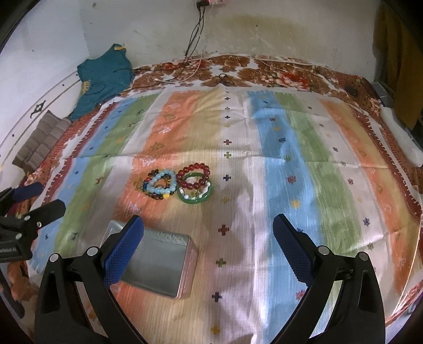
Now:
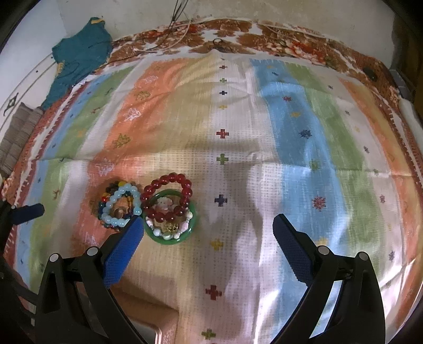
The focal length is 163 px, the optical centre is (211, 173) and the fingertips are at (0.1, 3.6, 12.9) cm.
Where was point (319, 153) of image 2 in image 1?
[291, 151]
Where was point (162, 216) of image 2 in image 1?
[191, 185]
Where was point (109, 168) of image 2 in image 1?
[151, 160]
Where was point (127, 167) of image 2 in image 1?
[165, 160]
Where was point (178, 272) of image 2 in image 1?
[200, 219]
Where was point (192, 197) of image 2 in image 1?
[209, 175]
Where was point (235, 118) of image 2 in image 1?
[235, 133]
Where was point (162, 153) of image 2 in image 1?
[190, 152]
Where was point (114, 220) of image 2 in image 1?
[157, 189]
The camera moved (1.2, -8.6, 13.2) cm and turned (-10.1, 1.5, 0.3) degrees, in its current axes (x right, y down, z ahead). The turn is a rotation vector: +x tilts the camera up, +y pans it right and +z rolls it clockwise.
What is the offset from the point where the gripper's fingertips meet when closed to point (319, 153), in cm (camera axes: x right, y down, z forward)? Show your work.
Same point in image 1: (291, 151)
Lens distortion: noticeable, but triangulation still works here
With the camera's turn undone = (291, 151) rotated by (10.1, -1.5, -0.3) degrees = (289, 121)
Parallax in y = 121 − 153 = -32 px
Pixels from centre = 121 − 173 = -52 px
Depth = (focal length × move down − pixels from centre × move ahead) / parallax = (163 × (-8.6) − (-52) × 13.2) / (-32) = (-1401.8 − (-686.4)) / (-32) = -715.4 / (-32) = 22.4 cm
Right of the camera ≈ 17.8 cm
Down from the camera ≈ -3.2 cm
Offset = (right, down, depth) − fingertips = (17.8, -3.2, 22.4) − (0.1, 3.6, 12.9) = (17.7, -6.8, 9.5) cm
Is that point where the fingertips would close? no
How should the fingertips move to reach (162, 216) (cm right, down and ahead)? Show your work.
Same point in image 1: (191, 185)
Lens distortion: small
With the camera's turn undone = (191, 185) rotated by (10.1, -1.5, -0.3) degrees = (187, 156)
Parallax in y = 156 − 216 = -60 px
Pixels from centre = 156 − 173 = -17 px
Depth = (focal length × move down − pixels from centre × move ahead) / parallax = (163 × (-8.6) − (-17) × 13.2) / (-60) = (-1401.8 − (-224.4)) / (-60) = -1177.4 / (-60) = 19.6 cm
Right of the camera ≈ -6.3 cm
Down from the camera ≈ 5.6 cm
Offset = (right, down, depth) − fingertips = (-6.3, 5.6, 19.6) − (0.1, 3.6, 12.9) = (-6.4, 2.0, 6.7) cm
Is that point where the fingertips would close? no
